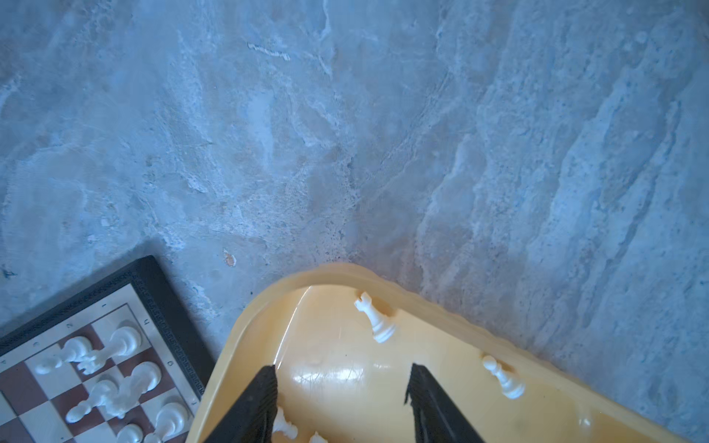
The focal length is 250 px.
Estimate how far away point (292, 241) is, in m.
0.170
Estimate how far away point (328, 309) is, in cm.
16.8
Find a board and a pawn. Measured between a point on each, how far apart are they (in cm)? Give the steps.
Board: at (134, 299), depth ≈ 16.6 cm
Pawn: at (513, 385), depth ≈ 16.4 cm
Offset in the image plane ≈ 25.8 cm
Depth offset = 16.6 - 16.4 = 0.2 cm
Distance = √(offset in the image plane² + depth offset²) = √(25.8² + 0.2²) = 25.8 cm
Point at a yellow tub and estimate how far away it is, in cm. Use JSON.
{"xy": [301, 329], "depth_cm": 17.1}
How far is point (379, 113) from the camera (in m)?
0.155
